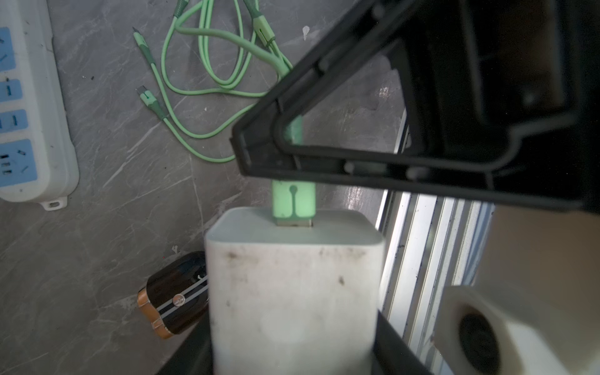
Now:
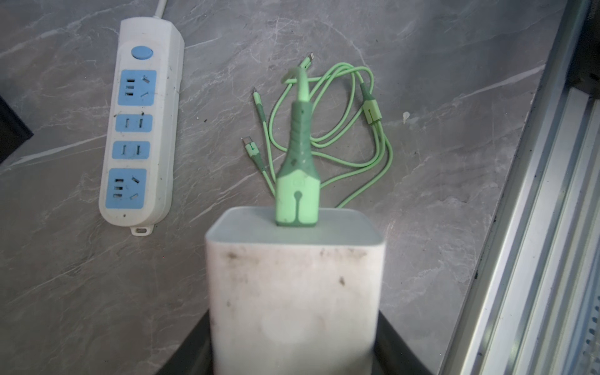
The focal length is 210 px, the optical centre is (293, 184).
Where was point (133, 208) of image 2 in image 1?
[27, 181]
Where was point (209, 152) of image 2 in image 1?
[105, 111]
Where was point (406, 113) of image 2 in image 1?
[305, 28]
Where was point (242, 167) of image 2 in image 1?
[144, 120]
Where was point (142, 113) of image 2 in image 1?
[7, 79]
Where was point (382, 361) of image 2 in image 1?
on the gripper
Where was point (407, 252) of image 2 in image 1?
hidden
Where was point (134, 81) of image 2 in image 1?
out of view
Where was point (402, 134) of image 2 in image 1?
[305, 52]
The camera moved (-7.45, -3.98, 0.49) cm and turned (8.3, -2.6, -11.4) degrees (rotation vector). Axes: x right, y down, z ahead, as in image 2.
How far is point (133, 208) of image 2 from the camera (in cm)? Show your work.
In image 1: (27, 181)
Lens distortion: small
Without the rotation = (27, 181) rotated by (-8.3, 2.6, 11.4) degrees = (55, 162)
Shift in x = 55 - 133 = -78 px
Pixels from centre = 55 - 293 = -238 px
Depth = (focal length × move right - pixels from centre × move ahead) / shift = (210 × (-7.45) - (-238) × 0.49) / (-78) = (-1564.5 - (-116.62)) / (-78) = -1447.88 / (-78) = 18.6 cm
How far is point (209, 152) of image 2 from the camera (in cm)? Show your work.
In image 1: (105, 111)
Lens distortion: small
Without the rotation = (105, 111) rotated by (-8.3, 2.6, 11.4) degrees = (143, 114)
Shift in x = 143 - 209 = -66 px
Pixels from centre = 143 - 293 = -150 px
Depth = (focal length × move right - pixels from centre × move ahead) / shift = (210 × (-7.45) - (-150) × 0.49) / (-66) = (-1564.5 - (-73.5)) / (-66) = -1491 / (-66) = 22.6 cm
